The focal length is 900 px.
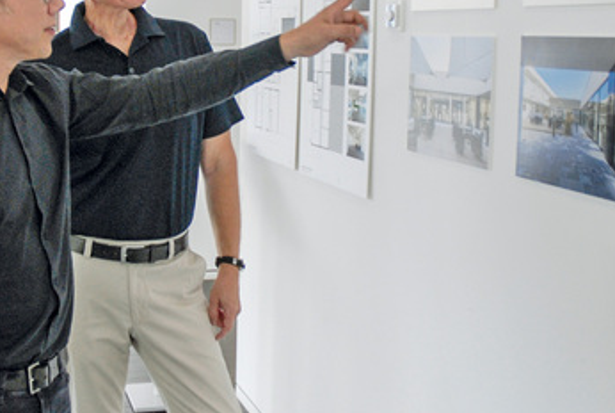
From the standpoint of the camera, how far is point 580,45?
1723 mm

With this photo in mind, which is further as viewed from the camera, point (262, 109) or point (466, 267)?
point (262, 109)

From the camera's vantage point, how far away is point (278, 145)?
132 inches

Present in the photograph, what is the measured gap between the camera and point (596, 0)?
5.44 feet

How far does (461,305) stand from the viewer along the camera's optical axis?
85.9 inches

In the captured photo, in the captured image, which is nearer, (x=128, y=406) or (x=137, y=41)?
(x=137, y=41)

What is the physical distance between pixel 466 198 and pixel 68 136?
0.92 metres

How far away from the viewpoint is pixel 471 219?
2122 millimetres

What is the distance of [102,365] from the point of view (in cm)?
243

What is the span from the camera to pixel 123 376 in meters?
2.50

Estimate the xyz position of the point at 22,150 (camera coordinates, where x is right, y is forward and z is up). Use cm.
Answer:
(-53, 163, 10)

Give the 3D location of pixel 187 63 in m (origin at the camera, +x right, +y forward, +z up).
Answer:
(-0.26, 1.94, 0.31)

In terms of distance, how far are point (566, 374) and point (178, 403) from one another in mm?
1060

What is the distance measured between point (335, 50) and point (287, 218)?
75 centimetres

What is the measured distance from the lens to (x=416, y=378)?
2.41 m

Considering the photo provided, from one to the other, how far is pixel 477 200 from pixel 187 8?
164 inches

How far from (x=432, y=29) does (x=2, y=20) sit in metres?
1.10

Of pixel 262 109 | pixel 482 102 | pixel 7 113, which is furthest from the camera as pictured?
pixel 262 109

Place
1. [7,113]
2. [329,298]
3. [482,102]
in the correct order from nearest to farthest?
[7,113] → [482,102] → [329,298]

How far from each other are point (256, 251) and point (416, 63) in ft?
4.89

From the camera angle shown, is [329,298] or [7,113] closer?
[7,113]

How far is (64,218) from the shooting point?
68.5 inches

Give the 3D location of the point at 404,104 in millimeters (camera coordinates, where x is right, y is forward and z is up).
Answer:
(256, 2409, 274)
